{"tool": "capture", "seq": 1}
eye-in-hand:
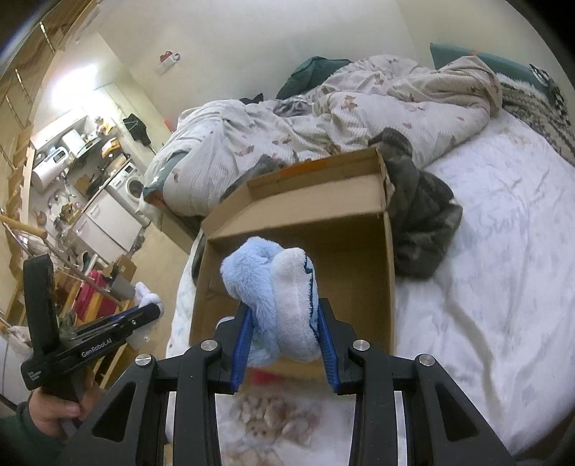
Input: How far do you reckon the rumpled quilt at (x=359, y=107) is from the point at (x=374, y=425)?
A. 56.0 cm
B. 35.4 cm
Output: A
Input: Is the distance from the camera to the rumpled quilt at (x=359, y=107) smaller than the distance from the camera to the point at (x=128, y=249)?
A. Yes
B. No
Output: A
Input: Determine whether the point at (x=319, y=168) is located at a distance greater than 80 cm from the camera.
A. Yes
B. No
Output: B
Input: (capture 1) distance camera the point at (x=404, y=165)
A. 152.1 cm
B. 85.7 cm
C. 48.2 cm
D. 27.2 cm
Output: D
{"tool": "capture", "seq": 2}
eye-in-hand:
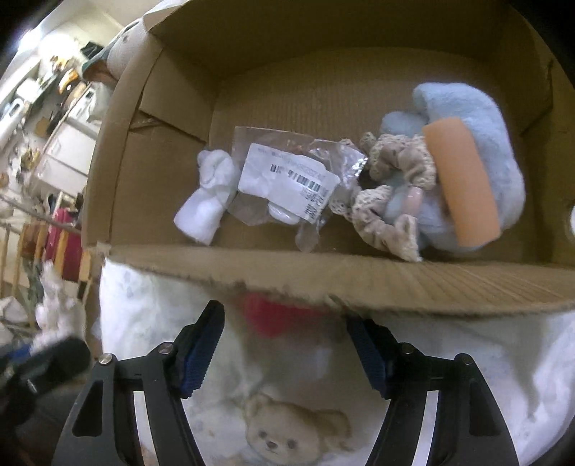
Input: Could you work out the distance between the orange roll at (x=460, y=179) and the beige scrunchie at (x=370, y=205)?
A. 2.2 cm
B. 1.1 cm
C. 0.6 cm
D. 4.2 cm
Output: D
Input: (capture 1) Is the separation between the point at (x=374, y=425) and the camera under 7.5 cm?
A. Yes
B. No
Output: A
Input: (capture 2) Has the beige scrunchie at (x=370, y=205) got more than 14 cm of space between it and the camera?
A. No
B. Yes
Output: A
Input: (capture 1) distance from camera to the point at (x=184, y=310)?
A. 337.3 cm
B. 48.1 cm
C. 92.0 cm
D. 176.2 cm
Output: B
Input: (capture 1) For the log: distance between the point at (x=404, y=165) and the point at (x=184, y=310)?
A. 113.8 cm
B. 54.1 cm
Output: B
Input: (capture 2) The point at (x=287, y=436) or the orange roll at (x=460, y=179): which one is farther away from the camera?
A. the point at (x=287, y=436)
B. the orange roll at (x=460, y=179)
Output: A
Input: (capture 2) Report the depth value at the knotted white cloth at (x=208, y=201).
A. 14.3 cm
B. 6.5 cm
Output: A
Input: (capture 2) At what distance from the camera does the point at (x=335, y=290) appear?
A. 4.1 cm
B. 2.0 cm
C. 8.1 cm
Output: A
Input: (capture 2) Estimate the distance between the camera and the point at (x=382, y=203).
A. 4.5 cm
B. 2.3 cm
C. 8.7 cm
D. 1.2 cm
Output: C
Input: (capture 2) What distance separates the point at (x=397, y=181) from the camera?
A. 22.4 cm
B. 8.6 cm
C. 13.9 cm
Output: B
